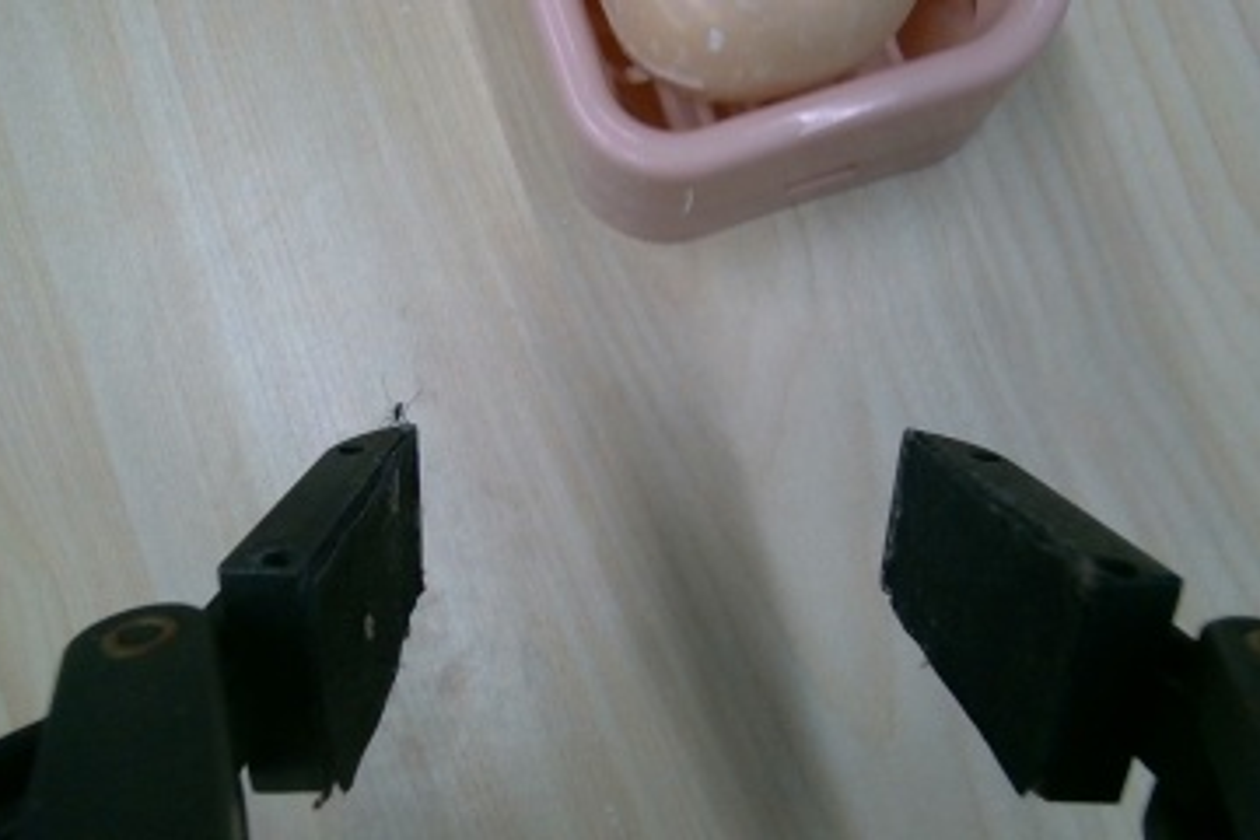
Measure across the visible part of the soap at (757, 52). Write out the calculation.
Actual span ≈ 4.0 cm
Endpoints: (624, 52), (876, 52)
Span in pixels = 876 − 624 = 252 px
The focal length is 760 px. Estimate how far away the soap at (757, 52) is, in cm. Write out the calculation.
Depth = focal length × actual span ÷ span in pixels = 760 × 4.0 ÷ 252 = 12.1 cm
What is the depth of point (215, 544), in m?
0.16
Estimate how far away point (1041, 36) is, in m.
0.12
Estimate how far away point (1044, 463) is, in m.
0.15
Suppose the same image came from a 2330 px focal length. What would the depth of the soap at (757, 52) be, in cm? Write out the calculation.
Depth = focal length × actual span ÷ span in pixels = 2330 × 4.0 ÷ 252 = 37.0 cm
